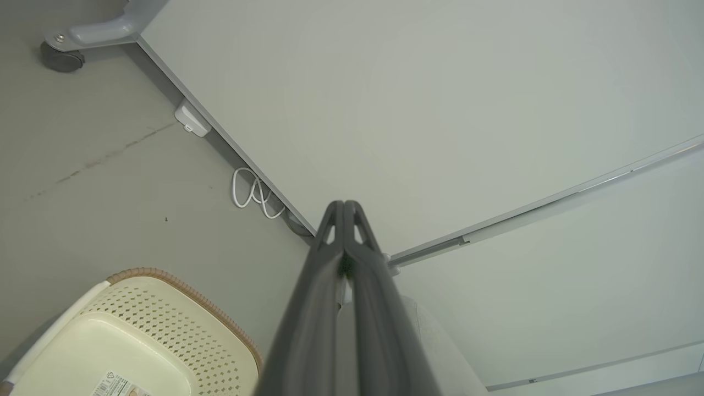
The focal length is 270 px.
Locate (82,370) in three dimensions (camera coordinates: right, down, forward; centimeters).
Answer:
(-37.5, 25.1, 34.3)

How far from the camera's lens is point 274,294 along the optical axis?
28.85 inches

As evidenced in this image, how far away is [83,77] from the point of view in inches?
20.69

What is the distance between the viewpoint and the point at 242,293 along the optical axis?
0.65 meters

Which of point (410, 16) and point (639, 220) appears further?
point (639, 220)

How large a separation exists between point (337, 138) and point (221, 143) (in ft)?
1.21

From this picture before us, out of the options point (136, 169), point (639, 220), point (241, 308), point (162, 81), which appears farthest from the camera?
point (639, 220)

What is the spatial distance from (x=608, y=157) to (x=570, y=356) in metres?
1.07

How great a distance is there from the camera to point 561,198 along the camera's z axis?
785 mm

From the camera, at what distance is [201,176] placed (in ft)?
2.27

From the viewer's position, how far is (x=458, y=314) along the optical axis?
111.0cm

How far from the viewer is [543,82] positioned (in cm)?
61.4

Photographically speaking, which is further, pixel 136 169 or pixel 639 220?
pixel 639 220

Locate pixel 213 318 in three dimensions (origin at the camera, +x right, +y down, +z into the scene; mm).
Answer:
(-215, 200, 409)

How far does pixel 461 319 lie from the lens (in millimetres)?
1129

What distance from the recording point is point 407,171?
2.514ft

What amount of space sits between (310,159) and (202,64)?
0.35 meters

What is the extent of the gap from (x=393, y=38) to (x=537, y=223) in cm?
70.0

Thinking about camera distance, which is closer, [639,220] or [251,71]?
[251,71]

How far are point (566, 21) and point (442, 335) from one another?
2.553 ft

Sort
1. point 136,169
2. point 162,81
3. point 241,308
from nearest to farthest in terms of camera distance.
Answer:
point 136,169, point 241,308, point 162,81

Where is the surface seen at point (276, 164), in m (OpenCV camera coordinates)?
(-0.219, -0.073, 0.778)

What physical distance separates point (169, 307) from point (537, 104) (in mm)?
860
